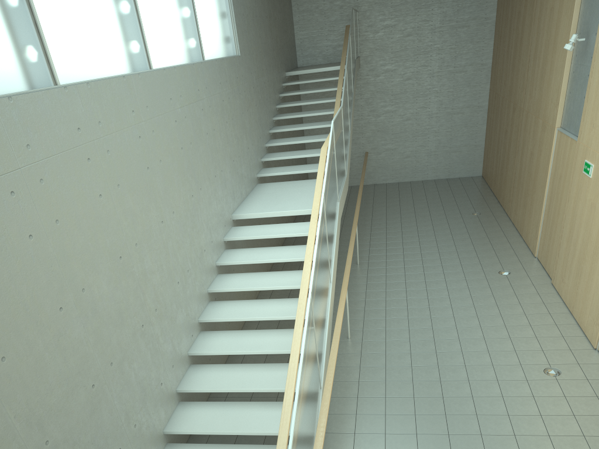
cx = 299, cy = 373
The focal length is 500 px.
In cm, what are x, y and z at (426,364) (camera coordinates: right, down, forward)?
(160, -11, 625)

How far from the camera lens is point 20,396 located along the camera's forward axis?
3.04 metres

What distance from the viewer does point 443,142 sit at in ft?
42.8

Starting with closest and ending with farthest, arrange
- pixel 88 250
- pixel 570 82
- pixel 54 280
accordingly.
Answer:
1. pixel 54 280
2. pixel 88 250
3. pixel 570 82

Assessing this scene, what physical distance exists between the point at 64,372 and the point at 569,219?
6.74m

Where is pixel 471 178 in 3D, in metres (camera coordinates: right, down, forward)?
(4.59, -5.19, 13.25)

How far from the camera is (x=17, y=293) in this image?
119 inches

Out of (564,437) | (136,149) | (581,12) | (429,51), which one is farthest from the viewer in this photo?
(429,51)

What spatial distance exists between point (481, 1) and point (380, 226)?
5.80 metres

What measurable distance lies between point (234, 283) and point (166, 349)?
158 cm

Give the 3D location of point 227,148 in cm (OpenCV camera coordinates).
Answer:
(-102, -317, 699)

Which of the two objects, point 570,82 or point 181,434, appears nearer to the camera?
point 181,434

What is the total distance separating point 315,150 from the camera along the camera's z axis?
895 cm

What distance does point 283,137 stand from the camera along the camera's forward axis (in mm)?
10811

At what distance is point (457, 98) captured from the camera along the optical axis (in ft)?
40.8

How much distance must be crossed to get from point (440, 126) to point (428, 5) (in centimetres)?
261

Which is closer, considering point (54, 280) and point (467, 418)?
point (54, 280)

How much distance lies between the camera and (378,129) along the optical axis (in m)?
13.1

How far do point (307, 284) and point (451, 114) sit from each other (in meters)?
10.4

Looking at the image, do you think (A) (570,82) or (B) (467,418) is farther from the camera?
(A) (570,82)

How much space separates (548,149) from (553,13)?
195cm

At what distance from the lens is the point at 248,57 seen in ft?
26.7

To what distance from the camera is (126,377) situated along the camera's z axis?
427cm
